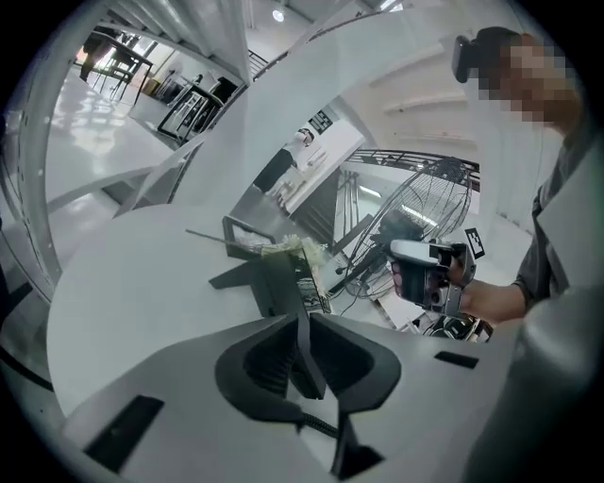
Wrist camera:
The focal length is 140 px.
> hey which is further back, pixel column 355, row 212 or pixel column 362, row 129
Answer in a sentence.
Pixel column 362, row 129 is more distant.
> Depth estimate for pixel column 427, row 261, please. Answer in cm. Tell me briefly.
Roughly 16 cm.
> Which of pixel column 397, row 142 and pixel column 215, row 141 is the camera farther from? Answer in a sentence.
That would be pixel column 397, row 142.
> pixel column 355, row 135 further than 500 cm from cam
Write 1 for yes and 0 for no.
0
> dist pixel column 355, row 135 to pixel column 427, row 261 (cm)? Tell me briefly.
Estimated: 300 cm.
